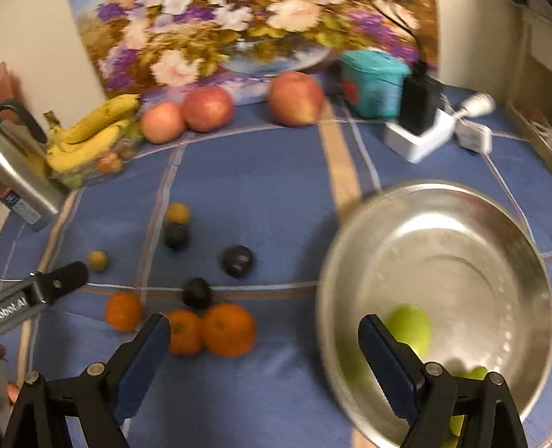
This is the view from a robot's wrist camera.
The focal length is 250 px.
Q: Tell me the distance from the viewpoint to the surface at (433, 297).
A: The distance from the camera to the surface at (433, 297) is 174 mm.
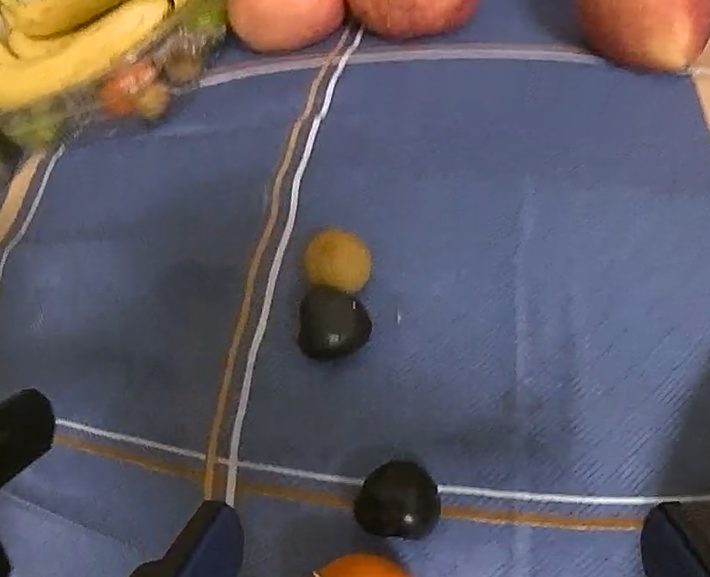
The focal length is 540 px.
Q: Tell me the distance from the viewpoint to the surface at (199, 16).
A: The distance from the camera to the surface at (199, 16) is 292 mm.
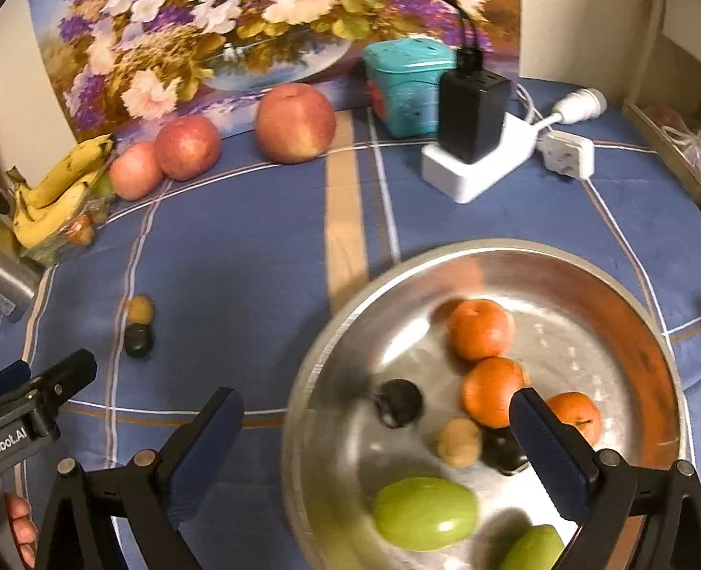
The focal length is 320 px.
Q: Tell me the distance from the viewpoint to the surface at (160, 495).
A: The distance from the camera to the surface at (160, 495) is 54 mm.
